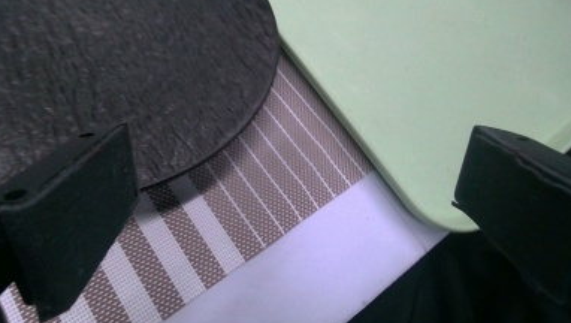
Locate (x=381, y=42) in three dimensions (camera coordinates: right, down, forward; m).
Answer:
(0.071, -0.088, 0.242)

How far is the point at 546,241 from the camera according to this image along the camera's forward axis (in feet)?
0.222

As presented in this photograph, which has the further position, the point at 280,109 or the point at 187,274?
the point at 280,109

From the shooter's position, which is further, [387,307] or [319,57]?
[319,57]

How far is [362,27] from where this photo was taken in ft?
0.801

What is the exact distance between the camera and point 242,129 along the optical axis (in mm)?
166

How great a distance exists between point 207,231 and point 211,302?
3.4 cm

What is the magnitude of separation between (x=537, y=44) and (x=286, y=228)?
0.278 meters

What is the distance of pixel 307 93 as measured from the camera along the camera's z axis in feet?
0.701

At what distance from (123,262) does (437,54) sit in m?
0.252

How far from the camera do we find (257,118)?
7.74 inches

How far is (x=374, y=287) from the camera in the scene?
17.0cm

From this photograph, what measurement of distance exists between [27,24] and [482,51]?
0.316 m

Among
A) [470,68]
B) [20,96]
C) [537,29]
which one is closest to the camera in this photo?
[20,96]

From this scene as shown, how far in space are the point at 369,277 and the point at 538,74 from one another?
229 mm

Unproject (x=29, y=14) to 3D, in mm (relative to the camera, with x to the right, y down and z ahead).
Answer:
(-150, -86, 184)

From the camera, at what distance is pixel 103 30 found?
0.191 meters

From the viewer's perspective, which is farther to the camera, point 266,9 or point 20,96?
point 266,9

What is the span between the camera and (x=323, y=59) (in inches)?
8.76

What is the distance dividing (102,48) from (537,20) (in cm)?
35.7

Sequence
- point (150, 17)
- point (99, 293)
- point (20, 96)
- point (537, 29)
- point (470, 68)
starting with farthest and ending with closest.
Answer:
1. point (537, 29)
2. point (470, 68)
3. point (150, 17)
4. point (20, 96)
5. point (99, 293)

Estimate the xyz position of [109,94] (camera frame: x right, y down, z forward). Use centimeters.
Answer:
(-9.5, -3.6, 17.3)

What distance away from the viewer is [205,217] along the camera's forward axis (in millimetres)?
165
